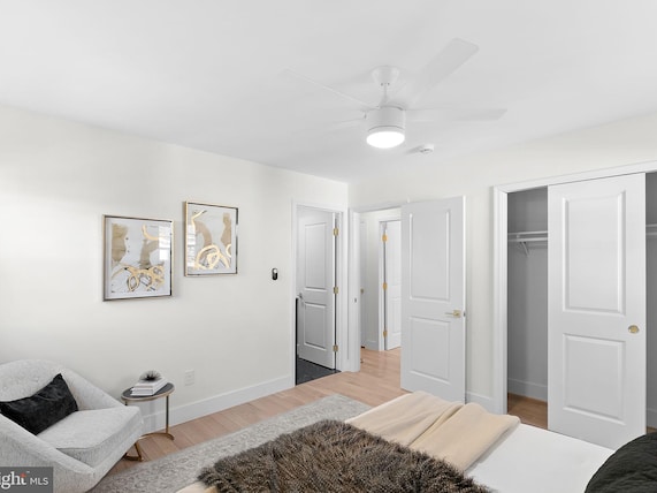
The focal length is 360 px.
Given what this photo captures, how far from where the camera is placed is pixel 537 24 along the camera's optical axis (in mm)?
1545

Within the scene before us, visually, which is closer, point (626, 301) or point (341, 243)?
point (626, 301)

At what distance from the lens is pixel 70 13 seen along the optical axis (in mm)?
1552

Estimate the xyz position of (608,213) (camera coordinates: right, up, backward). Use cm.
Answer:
(214, 25, -267)

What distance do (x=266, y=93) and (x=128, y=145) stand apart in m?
1.46

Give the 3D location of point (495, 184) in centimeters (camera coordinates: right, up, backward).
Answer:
(156, 58, -331)

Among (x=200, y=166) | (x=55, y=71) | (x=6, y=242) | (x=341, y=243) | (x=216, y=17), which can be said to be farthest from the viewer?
(x=341, y=243)

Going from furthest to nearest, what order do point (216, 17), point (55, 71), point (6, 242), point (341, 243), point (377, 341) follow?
point (377, 341) > point (341, 243) > point (6, 242) > point (55, 71) > point (216, 17)

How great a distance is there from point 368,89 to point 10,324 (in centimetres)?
280

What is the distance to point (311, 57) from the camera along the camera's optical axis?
1.84 meters

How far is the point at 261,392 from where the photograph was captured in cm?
384

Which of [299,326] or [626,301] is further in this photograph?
[299,326]

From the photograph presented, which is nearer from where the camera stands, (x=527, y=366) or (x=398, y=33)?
(x=398, y=33)

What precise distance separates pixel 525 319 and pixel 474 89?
2.75 meters

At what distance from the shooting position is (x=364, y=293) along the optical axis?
5.81 meters

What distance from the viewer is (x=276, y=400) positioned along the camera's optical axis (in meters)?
3.77

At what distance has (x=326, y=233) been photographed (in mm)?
4883

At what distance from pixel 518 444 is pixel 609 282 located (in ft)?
5.54

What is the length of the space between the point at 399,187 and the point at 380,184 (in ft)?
0.98

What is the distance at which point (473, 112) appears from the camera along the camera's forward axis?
6.33 ft

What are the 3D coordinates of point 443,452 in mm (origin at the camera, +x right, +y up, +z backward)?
(523, -928, -1610)

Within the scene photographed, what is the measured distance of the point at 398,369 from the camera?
185 inches

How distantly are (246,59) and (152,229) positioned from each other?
1819 mm
